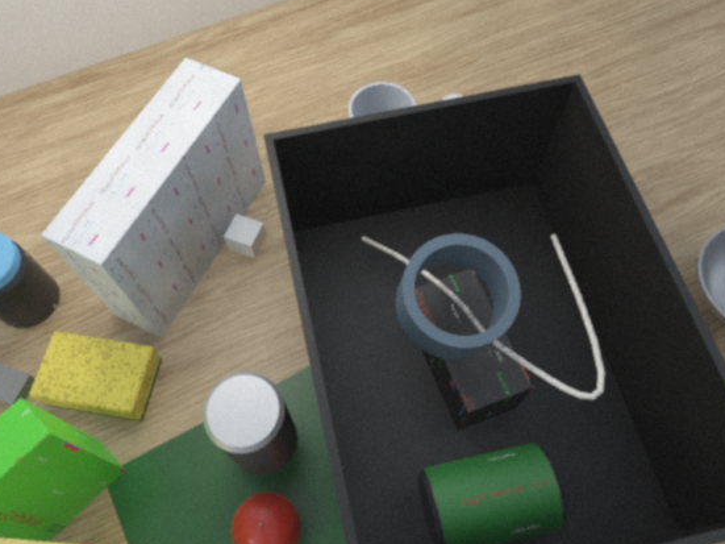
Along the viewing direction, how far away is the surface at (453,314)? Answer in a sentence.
It's 595 mm away.

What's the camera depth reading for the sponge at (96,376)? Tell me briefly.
612 mm or so.

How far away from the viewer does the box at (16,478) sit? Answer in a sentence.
The depth is 464 mm.

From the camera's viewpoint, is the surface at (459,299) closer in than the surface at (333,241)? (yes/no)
yes

